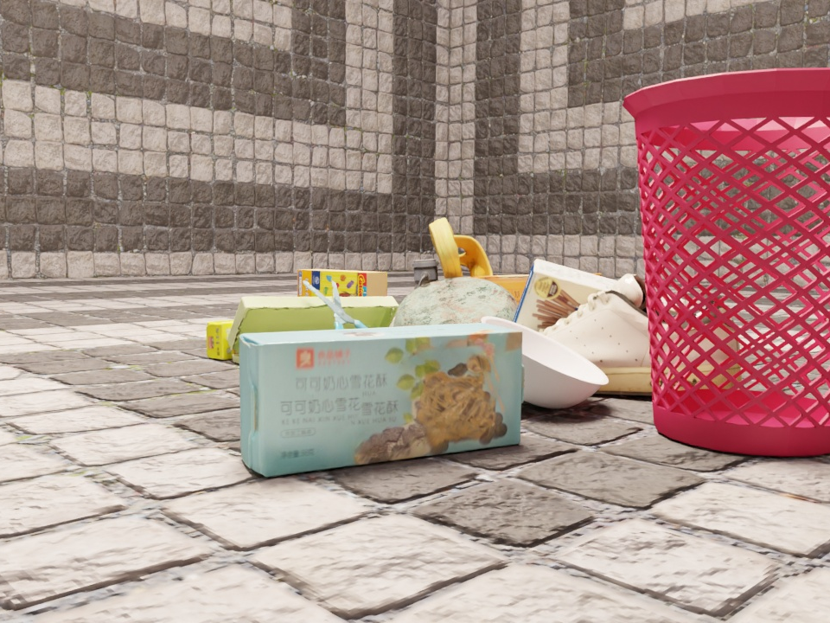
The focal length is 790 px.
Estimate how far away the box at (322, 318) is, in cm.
86.7
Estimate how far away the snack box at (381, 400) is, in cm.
48.3
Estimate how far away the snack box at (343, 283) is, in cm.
106.4
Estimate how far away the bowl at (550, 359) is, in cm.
62.6
